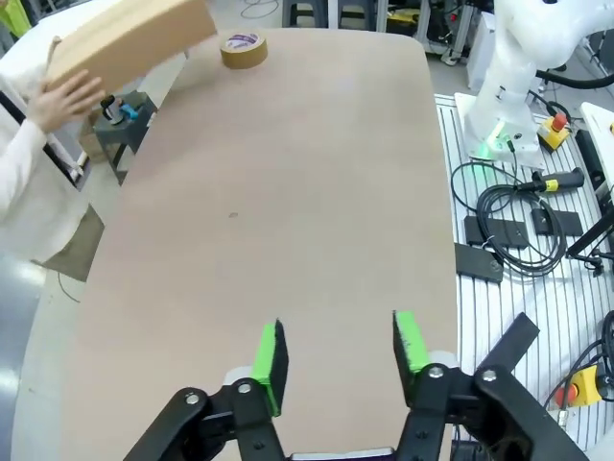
The point at 436,135 is less than 60 inches from camera, true?
=> Yes.
The point at 564,361 is less than 14 inches from camera, true?
=> No.
The point at 44,382 is less than 26 inches from camera, true?
=> No.
The point at 331,164 is less than 30 inches from camera, true?
=> Yes.
The point at 173,68 is less than 150 inches from camera, true?
=> Yes.
The point at 153,287 is less than 10 inches from camera, true?
=> No.
